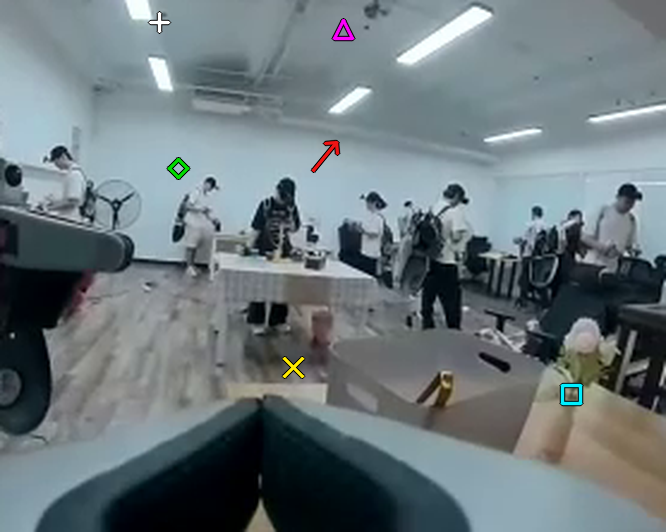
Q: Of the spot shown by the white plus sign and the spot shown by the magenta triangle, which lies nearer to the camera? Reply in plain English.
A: Of the spot shown by the white plus sign and the spot shown by the magenta triangle, the one in front from the camera's view is the spot shown by the white plus sign.
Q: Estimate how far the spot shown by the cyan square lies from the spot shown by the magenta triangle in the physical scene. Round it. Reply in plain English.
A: The spot shown by the magenta triangle and the spot shown by the cyan square are 440 centimetres apart.
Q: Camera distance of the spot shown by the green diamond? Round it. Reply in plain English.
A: The spot shown by the green diamond appears at a camera distance of 507 centimetres.
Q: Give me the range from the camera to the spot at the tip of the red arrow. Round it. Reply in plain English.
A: The spot at the tip of the red arrow appears at a camera distance of 580 centimetres.
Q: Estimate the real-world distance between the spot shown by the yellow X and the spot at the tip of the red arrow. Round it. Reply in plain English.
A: The distance separating the spot shown by the yellow X and the spot at the tip of the red arrow is roughly 415 centimetres.
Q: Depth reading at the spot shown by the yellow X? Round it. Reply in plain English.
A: The image puts the spot shown by the yellow X at a depth of 280 centimetres.
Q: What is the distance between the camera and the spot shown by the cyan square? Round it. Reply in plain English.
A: The depth of the spot shown by the cyan square is 77 centimetres.
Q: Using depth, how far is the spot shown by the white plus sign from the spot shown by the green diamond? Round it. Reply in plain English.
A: The straight-line distance between the spot shown by the white plus sign and the spot shown by the green diamond is 228 centimetres.
